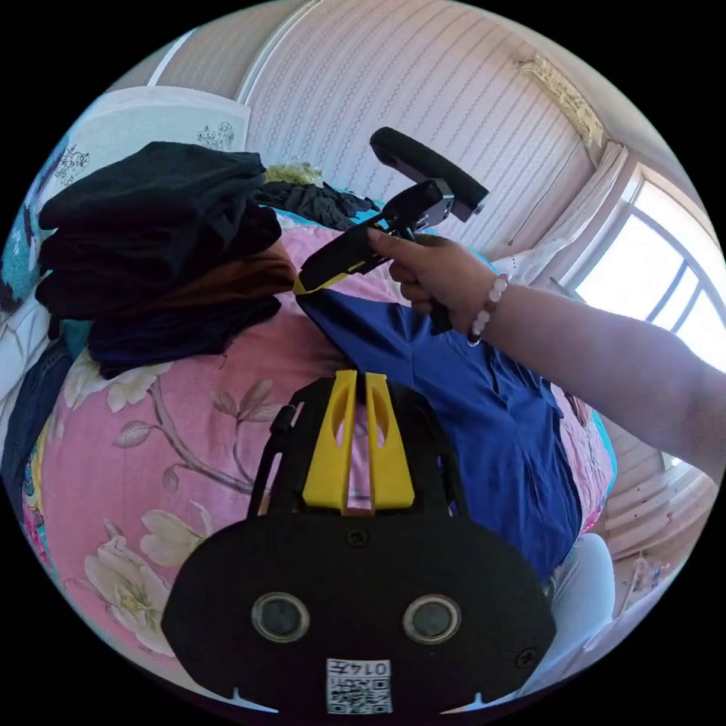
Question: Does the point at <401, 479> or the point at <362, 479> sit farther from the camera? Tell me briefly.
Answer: The farther one is the point at <362, 479>.

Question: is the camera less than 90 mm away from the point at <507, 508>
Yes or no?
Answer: no

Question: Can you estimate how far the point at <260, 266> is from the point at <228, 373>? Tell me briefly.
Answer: About 138 mm apart.

